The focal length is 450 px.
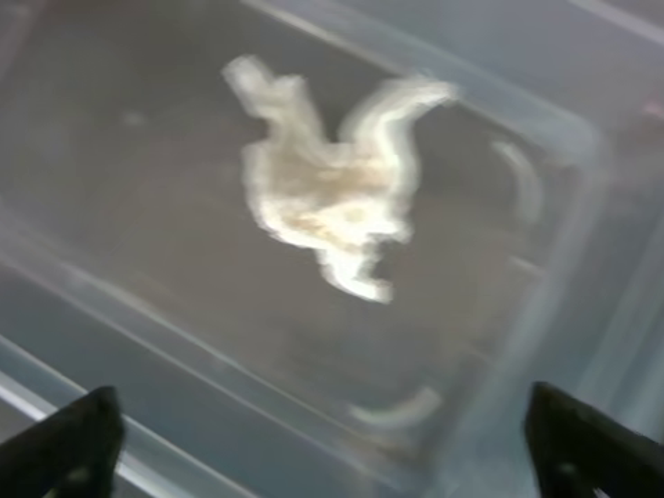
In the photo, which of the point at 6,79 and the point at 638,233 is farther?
the point at 6,79

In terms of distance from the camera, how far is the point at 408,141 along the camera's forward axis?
228mm

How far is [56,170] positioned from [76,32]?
0.079m

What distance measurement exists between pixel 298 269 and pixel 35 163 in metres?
0.155

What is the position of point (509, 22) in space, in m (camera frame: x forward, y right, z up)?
(0.228, 0.091, 0.115)

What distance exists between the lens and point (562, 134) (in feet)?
0.713

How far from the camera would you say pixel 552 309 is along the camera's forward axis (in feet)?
0.685

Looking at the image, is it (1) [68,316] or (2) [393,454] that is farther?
(1) [68,316]

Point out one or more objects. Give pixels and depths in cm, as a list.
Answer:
- tissue [325, 194]: 21.6 cm

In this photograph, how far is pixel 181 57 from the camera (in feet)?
0.787

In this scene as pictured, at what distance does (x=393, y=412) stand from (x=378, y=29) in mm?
190

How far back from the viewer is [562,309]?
0.684 ft

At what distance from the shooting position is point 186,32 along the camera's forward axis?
242mm

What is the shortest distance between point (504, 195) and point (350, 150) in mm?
78

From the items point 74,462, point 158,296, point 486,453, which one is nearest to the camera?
point 74,462

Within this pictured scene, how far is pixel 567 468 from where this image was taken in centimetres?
8.2

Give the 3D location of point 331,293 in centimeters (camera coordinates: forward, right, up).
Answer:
(21.8, 0.0, -2.2)

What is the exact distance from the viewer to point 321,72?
0.772ft
